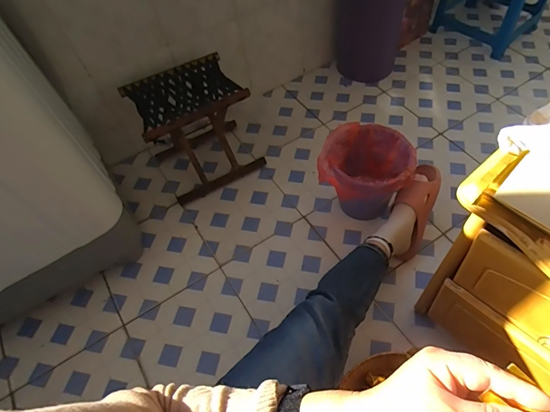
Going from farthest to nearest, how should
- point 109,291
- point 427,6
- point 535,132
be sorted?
point 427,6, point 109,291, point 535,132

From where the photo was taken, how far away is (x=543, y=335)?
0.546 m

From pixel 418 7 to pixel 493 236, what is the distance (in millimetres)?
1380

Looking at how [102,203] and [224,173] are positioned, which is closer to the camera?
[102,203]

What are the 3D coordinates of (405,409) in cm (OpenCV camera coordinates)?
(10.0, 15.6, 24.6)

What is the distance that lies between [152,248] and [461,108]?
125.5 centimetres

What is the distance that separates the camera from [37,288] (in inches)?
37.44

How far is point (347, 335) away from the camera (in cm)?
65.1

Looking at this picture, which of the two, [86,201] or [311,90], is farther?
[311,90]

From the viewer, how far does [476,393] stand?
24.5 centimetres

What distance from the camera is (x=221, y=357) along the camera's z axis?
91.3 centimetres

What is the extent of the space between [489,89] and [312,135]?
763 millimetres

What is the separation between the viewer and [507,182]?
17.67 inches

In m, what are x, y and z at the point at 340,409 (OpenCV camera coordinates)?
(0.054, 0.168, 0.268)

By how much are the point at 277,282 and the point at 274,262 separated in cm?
6.5

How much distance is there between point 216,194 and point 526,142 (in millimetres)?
921

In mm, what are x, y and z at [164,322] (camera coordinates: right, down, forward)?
(-307, 329, 970)

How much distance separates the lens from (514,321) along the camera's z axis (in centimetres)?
57.3

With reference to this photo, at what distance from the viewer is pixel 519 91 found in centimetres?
135.8

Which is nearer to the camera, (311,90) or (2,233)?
(2,233)

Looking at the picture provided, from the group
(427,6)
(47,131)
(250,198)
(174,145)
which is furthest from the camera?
(427,6)

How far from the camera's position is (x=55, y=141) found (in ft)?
2.506

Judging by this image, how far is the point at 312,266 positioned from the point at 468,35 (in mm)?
1393
